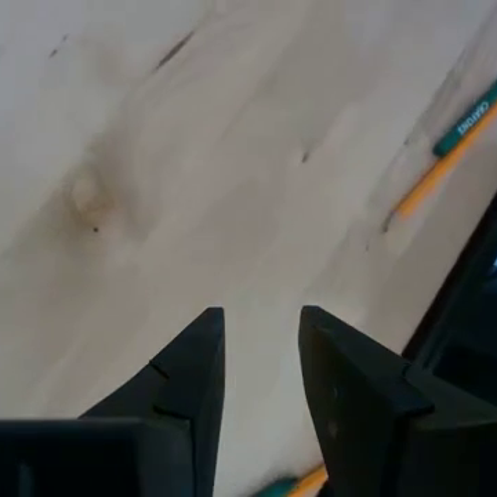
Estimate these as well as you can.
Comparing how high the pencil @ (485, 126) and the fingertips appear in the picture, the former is higher.
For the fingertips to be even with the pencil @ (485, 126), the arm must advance 21.8cm.
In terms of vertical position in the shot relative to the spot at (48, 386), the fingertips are further up.
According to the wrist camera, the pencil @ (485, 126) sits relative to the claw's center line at 3.3cm up.
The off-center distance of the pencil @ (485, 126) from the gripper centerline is 17.2cm right.
